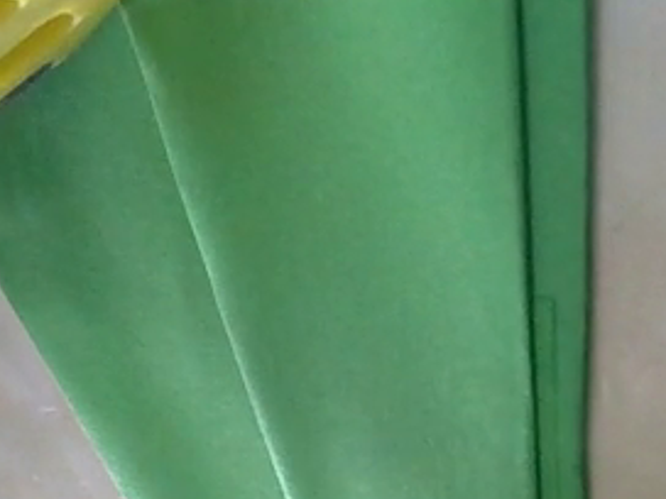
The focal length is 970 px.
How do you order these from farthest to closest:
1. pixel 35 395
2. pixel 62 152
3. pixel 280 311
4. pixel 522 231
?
pixel 35 395, pixel 62 152, pixel 280 311, pixel 522 231

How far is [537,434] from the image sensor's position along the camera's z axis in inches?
2.71

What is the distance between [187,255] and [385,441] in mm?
29

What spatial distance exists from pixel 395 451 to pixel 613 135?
34 mm

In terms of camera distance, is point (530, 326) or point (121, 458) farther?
point (121, 458)

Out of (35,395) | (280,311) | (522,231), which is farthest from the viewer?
(35,395)

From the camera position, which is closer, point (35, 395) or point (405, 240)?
point (405, 240)

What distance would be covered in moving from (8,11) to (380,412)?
42 millimetres

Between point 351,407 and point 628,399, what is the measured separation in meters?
0.027

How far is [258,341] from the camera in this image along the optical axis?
0.090m

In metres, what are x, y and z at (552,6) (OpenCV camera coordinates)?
(0.014, -0.015, 0.062)

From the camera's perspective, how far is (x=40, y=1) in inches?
2.80

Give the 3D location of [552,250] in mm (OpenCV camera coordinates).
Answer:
(15, 0, 65)

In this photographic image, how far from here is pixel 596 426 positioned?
0.214 ft

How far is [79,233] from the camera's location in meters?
0.111

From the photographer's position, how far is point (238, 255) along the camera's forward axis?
0.290ft

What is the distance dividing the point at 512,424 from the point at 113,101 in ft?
0.175

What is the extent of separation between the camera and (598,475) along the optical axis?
6.6 cm

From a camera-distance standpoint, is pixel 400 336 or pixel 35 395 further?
pixel 35 395

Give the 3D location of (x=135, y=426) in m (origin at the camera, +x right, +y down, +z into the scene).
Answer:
(-0.023, 0.021, 0.113)

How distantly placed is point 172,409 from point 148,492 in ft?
0.050

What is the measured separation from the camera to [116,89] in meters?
0.098

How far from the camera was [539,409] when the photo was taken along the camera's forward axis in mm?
68
